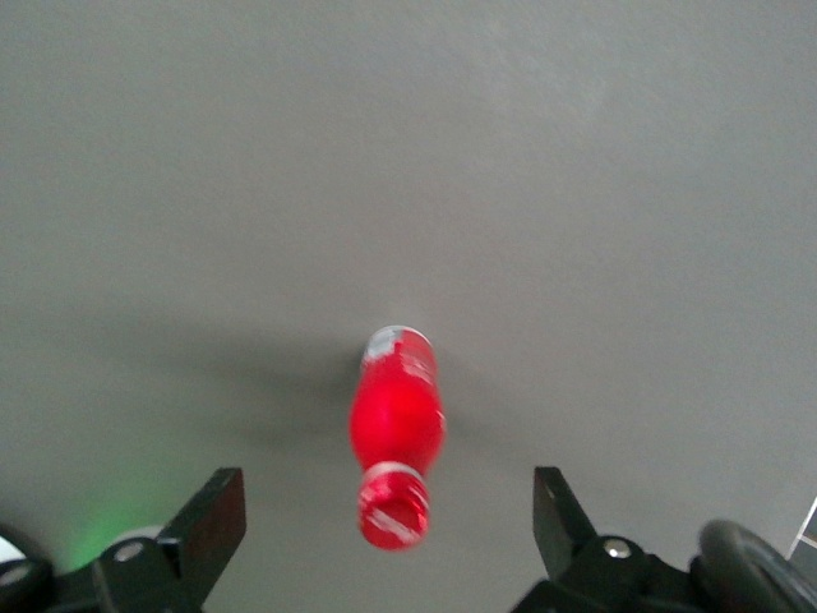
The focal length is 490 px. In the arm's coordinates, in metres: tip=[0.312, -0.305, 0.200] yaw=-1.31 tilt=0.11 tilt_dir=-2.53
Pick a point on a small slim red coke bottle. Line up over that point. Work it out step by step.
Small slim red coke bottle: pixel (398, 420)
Where the gripper would land: (390, 313)
Gap right in the image: about 0.005 m
Gap up in the image: about -0.013 m
Image right, in the arm's axes = (cos(yaw), sin(yaw)) = (cos(-1.31), sin(-1.31)) = (0.258, -0.966)
Image up, in the arm's axes = (-sin(yaw), cos(yaw)) = (0.966, 0.258)
Move = gap right * image right + gap up * image up = 0.005 * (0.258, -0.966) + (-0.013) * (0.966, 0.258) = (-0.011, -0.008) m
New position = tip + move = (0.312, -0.305) + (-0.011, -0.008) = (0.301, -0.313) m
Length of the move = sqrt((-0.011)^2 + (-0.008)^2) = 0.014 m
Already lined up (within 0.02 m)? 0.014 < 0.02, so yes
